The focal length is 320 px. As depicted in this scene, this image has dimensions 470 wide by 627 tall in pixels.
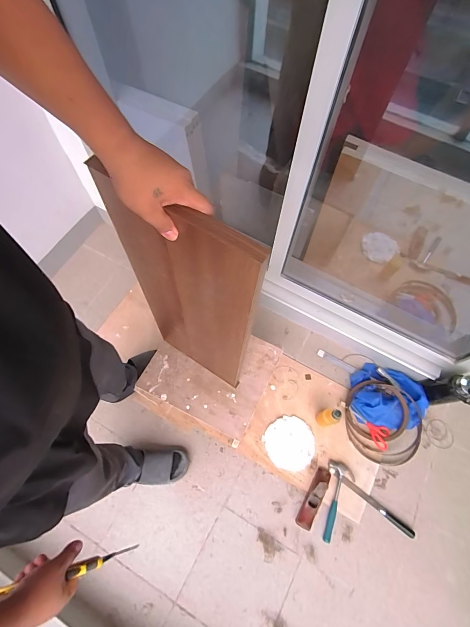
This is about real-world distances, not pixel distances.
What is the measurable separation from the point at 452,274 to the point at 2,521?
1.65 meters

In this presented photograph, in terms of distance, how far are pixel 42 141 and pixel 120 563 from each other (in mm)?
1311

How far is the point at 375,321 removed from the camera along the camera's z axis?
3.716 ft

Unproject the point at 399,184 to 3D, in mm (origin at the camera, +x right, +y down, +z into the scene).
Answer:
(800, -630, 1538)

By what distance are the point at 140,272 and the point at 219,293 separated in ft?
0.67

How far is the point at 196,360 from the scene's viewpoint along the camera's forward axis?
3.076 ft

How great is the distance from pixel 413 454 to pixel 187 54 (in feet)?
4.98

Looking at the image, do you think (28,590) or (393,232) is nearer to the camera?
(28,590)

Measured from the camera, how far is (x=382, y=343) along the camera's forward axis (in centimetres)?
115.3

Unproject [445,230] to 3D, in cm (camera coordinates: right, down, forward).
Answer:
(98.7, -38.7, 148.1)

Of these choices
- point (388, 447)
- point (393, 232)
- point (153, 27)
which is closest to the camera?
point (153, 27)

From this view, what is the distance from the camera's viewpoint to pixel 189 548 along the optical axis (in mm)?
1008

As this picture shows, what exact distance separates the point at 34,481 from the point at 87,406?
13.2cm

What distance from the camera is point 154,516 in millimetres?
1041

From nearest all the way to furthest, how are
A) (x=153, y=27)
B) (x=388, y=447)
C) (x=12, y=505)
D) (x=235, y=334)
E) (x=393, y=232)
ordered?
(x=12, y=505)
(x=235, y=334)
(x=153, y=27)
(x=388, y=447)
(x=393, y=232)

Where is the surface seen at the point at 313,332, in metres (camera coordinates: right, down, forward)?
(0.323, 0.077, 1.305)

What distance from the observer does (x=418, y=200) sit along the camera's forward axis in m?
1.53

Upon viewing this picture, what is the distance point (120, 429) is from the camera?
1.14m

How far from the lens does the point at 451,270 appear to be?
139.6 cm

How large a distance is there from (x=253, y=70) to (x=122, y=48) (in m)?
1.03

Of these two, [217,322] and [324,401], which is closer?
[217,322]

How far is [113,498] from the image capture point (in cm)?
104.8

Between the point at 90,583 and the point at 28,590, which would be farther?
the point at 90,583
